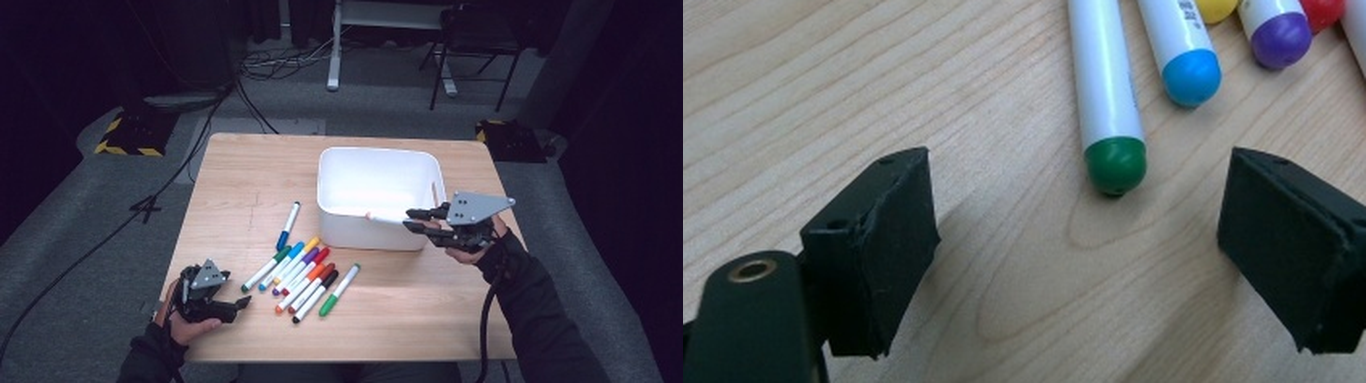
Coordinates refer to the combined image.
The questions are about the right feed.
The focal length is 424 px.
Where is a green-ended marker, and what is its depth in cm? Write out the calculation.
Pixel: (1116, 164)
Opposite edges: (1078, 78), (1130, 73)
Span in the image = sqrt((1130 - 1078)^2 + (78 - 73)^2) = 52 px
True span ≈ 1.3 cm
Distance = focal length * true span / span in the image = 424 * 1.3 / 52 = 10.6 cm
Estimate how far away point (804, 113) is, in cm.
11.7
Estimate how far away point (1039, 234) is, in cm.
10.4
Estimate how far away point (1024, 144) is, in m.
0.11
